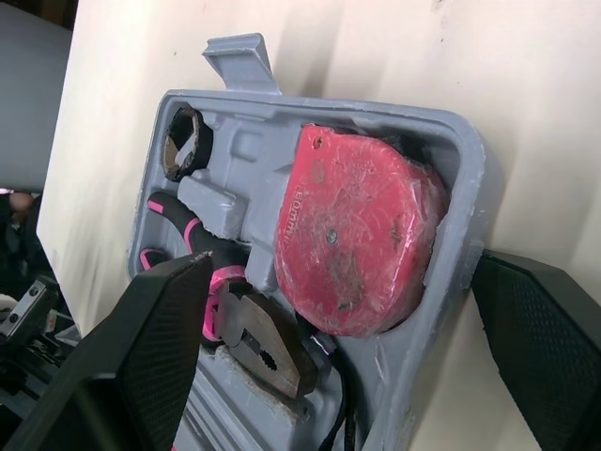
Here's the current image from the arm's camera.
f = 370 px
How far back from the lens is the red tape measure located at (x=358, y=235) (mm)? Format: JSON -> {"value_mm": 95}
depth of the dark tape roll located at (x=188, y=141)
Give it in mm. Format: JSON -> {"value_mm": 196}
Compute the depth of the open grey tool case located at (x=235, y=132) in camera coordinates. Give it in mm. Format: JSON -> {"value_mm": 172}
